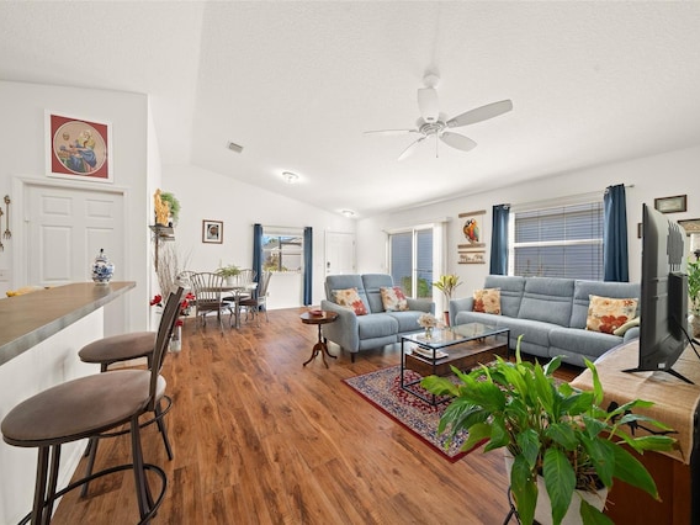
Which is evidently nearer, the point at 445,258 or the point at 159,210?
the point at 159,210

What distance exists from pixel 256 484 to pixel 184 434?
0.75 meters

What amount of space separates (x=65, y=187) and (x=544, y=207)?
5.72 meters

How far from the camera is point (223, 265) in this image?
6.21 m

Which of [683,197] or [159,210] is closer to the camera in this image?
[683,197]

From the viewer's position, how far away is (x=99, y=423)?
91cm

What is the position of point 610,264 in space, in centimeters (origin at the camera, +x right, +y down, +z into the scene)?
(307, 2, 344)

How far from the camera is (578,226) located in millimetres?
3885

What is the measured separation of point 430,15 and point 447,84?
2.06ft

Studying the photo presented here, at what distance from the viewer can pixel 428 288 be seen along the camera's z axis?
19.6ft

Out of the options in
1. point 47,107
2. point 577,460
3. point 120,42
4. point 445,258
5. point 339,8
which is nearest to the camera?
point 577,460

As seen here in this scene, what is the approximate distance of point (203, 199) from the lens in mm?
6037

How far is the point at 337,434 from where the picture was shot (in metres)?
1.94

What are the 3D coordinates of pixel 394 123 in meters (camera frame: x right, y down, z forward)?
(0.50, -1.53, 3.22)

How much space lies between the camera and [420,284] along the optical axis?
242 inches

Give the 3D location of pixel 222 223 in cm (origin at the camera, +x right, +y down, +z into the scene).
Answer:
(-270, -83, 622)

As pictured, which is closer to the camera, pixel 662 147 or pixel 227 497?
pixel 227 497

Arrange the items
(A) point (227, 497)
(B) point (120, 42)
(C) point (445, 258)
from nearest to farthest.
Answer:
1. (A) point (227, 497)
2. (B) point (120, 42)
3. (C) point (445, 258)

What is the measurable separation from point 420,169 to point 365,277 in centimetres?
176

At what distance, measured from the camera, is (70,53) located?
2479mm

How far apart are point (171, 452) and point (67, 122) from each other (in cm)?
328

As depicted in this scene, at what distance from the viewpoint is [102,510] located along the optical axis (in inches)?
53.6

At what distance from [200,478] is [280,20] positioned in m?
3.04
